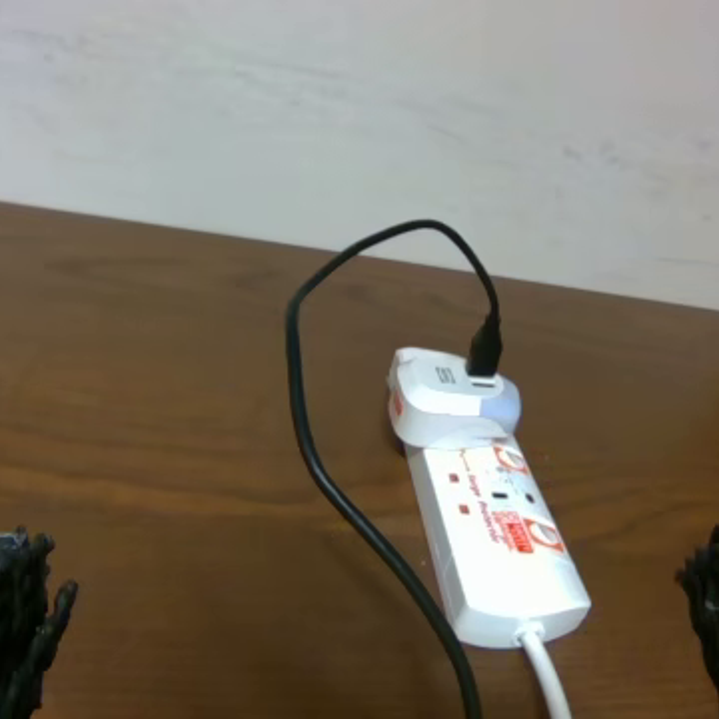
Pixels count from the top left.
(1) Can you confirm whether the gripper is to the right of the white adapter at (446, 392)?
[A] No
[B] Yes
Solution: [A]
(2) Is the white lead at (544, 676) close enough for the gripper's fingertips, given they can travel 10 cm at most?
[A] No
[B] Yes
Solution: [A]
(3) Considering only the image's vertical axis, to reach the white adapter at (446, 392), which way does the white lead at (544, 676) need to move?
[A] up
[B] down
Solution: [A]
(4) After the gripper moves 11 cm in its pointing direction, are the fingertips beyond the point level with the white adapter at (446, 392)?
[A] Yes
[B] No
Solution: [B]
